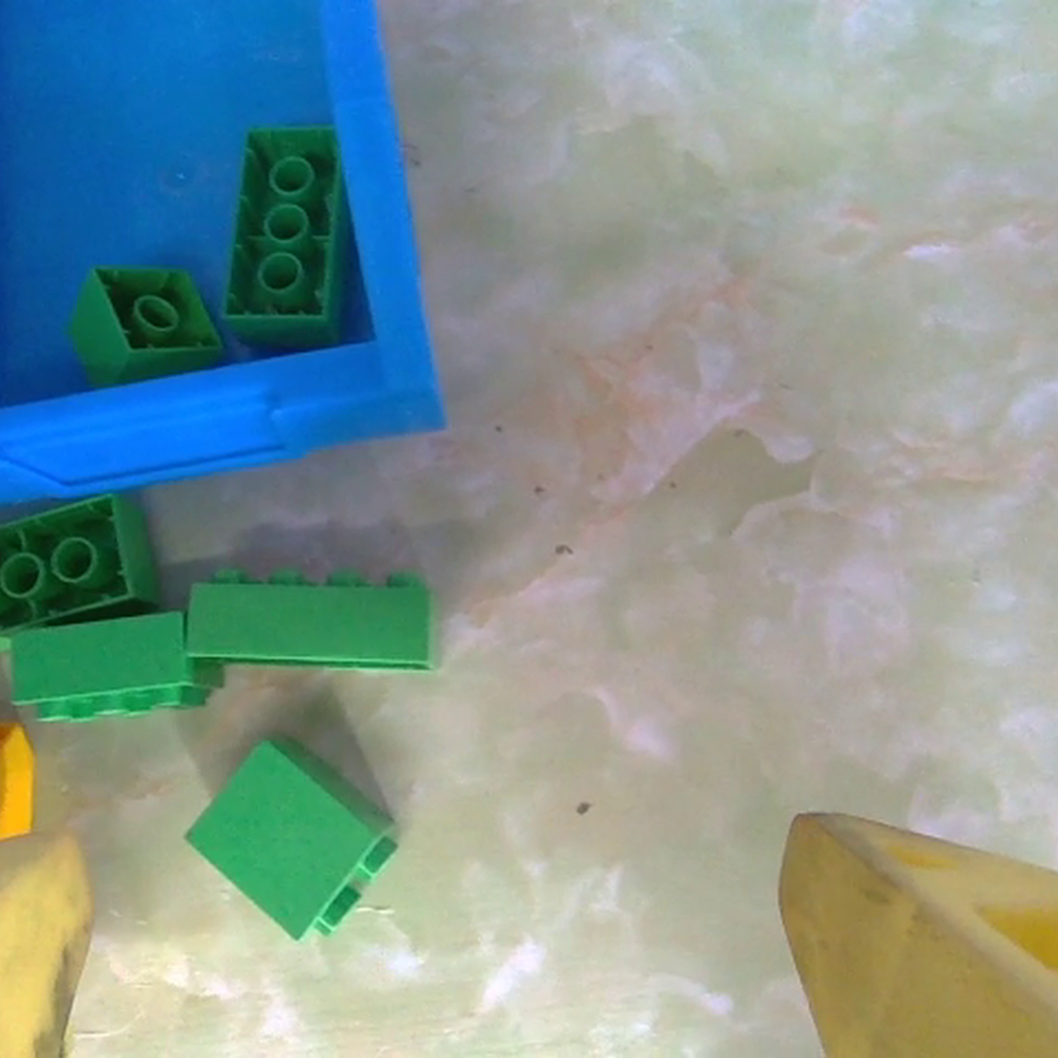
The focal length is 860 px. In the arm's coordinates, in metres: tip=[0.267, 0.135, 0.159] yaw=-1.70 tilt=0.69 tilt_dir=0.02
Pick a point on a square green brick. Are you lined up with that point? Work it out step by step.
Square green brick: at (292, 834)
Where the gripper would land if lowered straight down: (502, 793)
Gap right in the image ≈ -0.051 m
Gap up in the image ≈ -0.007 m
Image right, in the arm's axes = (cos(yaw), sin(yaw)) = (cos(-1.70), sin(-1.70)) = (-0.129, -0.992)
Image up, in the arm's axes = (-sin(yaw), cos(yaw)) = (0.992, -0.129)
Move = gap right × image right + gap up × image up = -0.051 × (-0.129, -0.992) + (-0.007) × (0.992, -0.129) = (0.000, 0.051) m
Goal = tip + move = (0.267, 0.135) + (0.000, 0.051) = (0.267, 0.186) m
Distance to move = √(0.000² + 0.051²) = 0.051 m
Lined up (within 0.02 m)? 0.051 ≥ 0.02, so no
